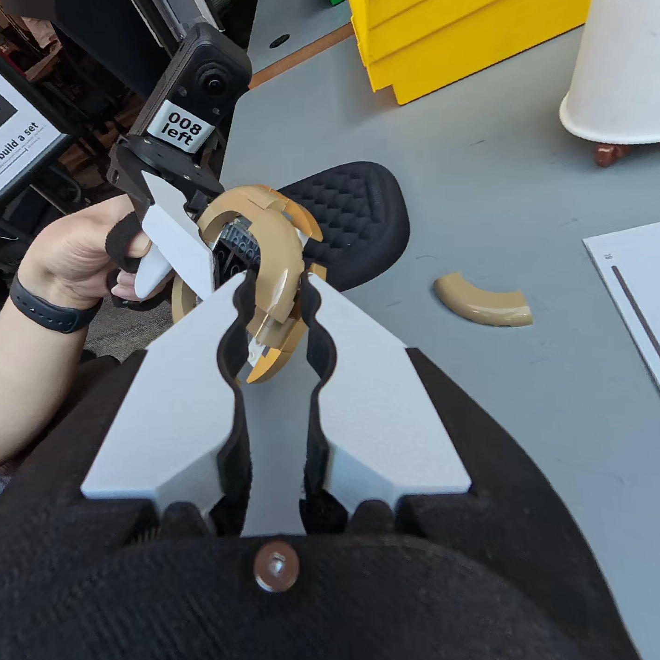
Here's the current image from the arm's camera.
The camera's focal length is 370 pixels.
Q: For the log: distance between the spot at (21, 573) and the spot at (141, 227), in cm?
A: About 18.9 centimetres apart.
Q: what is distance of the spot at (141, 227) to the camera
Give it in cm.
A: About 20.0 centimetres from the camera.
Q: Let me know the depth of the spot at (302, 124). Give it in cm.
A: About 41.2 centimetres.
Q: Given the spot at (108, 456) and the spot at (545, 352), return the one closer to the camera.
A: Going with the spot at (108, 456).
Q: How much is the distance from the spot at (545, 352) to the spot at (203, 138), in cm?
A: Roughly 25.9 centimetres in a straight line.
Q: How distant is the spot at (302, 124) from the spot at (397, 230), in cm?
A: It's about 24.0 centimetres.
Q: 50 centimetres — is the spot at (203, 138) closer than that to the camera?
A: Yes
